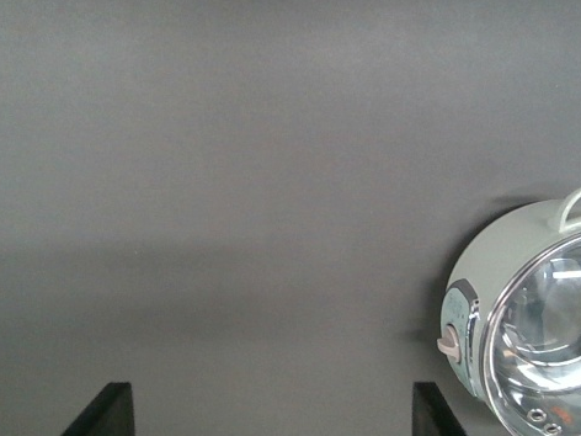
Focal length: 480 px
What distance is there between the spot at <522, 3> and the spot at <33, 383> in inches? Just the number.
Answer: 28.1
Give me the range from the camera to the spot at <536, 202>. Measure in inches. Just the number.
Answer: 20.3
The spot at <33, 383> is how far from the camera in inches? Just the number.
Answer: 23.4
